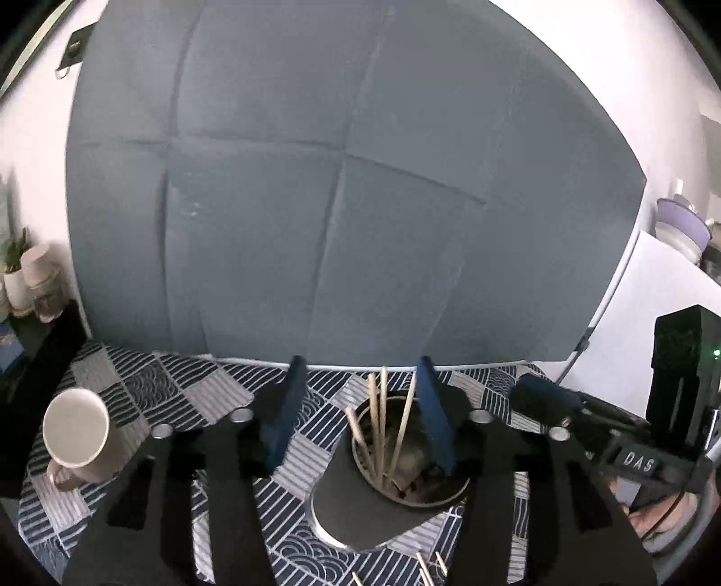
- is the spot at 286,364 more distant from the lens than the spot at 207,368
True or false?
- true
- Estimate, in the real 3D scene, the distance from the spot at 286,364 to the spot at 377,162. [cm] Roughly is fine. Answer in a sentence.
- A straight line from the spot at 286,364 to the spot at 377,162 would be 32 cm long.
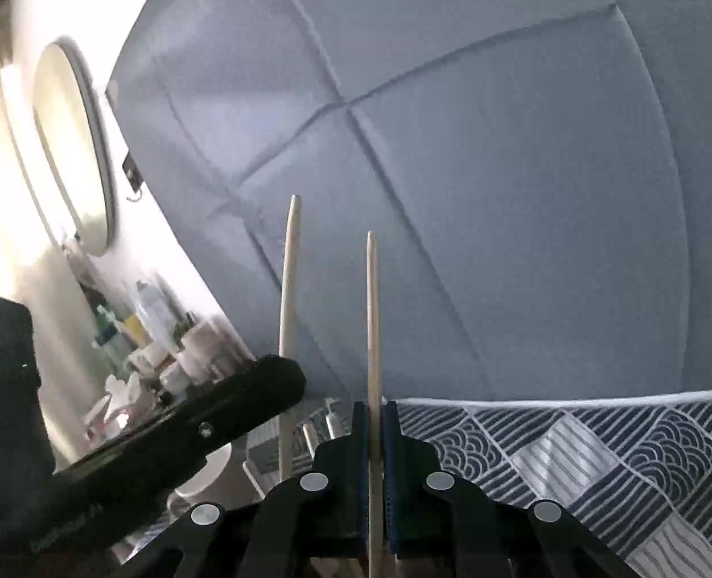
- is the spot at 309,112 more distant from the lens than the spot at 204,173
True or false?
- false
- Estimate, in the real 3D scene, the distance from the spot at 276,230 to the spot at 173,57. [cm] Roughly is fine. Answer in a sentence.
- A straight line from the spot at 276,230 to the spot at 173,57 would be 25 cm long.
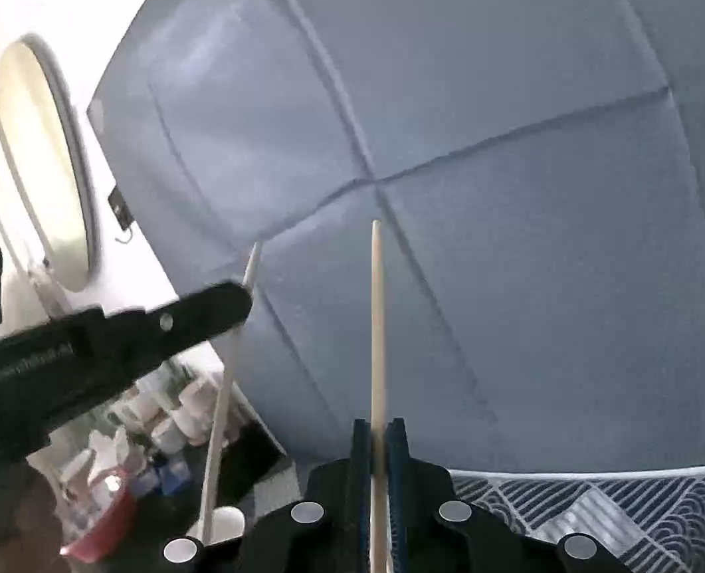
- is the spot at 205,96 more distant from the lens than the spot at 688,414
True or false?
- true
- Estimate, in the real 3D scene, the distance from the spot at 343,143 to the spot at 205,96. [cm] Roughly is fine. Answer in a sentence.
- A straight line from the spot at 343,143 to the spot at 205,96 would be 16 cm long.
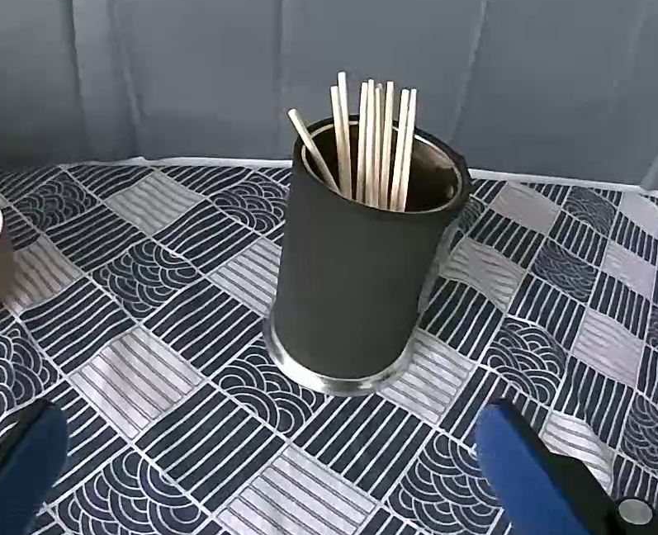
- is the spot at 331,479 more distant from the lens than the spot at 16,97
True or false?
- false
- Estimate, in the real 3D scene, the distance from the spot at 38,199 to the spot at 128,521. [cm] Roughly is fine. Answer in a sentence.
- A straight line from the spot at 38,199 to the spot at 128,521 would be 35 cm long.
